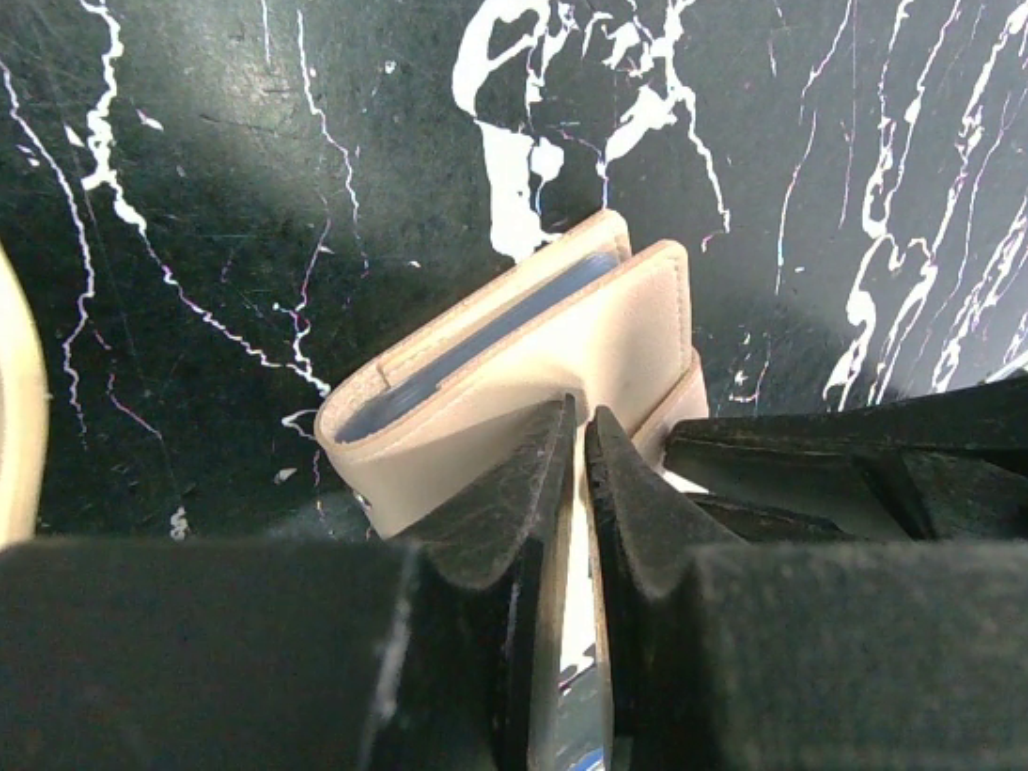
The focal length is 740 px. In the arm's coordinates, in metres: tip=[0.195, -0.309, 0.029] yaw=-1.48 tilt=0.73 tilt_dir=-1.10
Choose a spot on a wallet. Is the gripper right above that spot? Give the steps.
Wallet: pixel (587, 320)
Where the gripper would land: (525, 377)
Gap right in the image ≈ 0.004 m
Gap up in the image ≈ 0.022 m
Image right, in the arm's axes = (cos(yaw), sin(yaw)) = (cos(-1.48), sin(-1.48)) = (0.091, -0.996)
Image up, in the arm's axes = (-sin(yaw), cos(yaw)) = (0.996, 0.091)
Move = gap right × image right + gap up × image up = 0.004 × (0.091, -0.996) + 0.022 × (0.996, 0.091) = (0.022, -0.002) m
Target = tip + move = (0.195, -0.309) + (0.022, -0.002) = (0.217, -0.311) m
Distance to move = √(0.022² + (-0.002)²) = 0.022 m
Lined up (within 0.02 m)? 0.022 ≥ 0.02, so no
